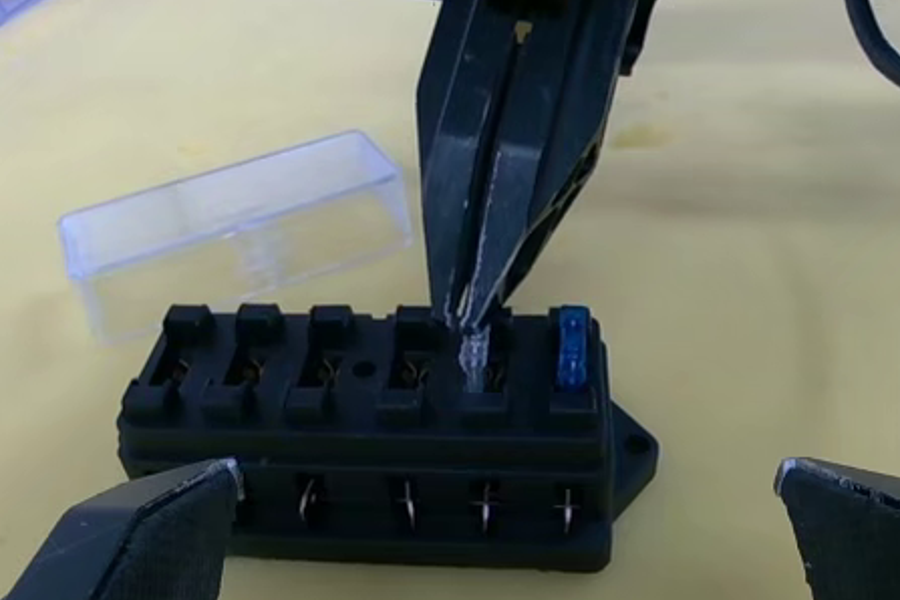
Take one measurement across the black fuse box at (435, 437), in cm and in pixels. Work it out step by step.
Real size ≈ 10.4 cm
Edge pixels: (119, 434), (655, 440)
Size in the image = √((655 - 119)² + (440 - 434)²) = 536 px
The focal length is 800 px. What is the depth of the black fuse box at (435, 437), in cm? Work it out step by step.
Distance from the camera = focal length × real size / size in the image = 800 × 10.4 / 536 = 15.5 cm
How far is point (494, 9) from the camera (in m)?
0.134
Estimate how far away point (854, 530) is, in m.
0.086
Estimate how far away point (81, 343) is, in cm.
20.9
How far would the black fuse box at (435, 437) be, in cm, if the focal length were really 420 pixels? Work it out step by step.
Distance from the camera = focal length × real size / size in the image = 420 × 10.4 / 536 = 8.1 cm
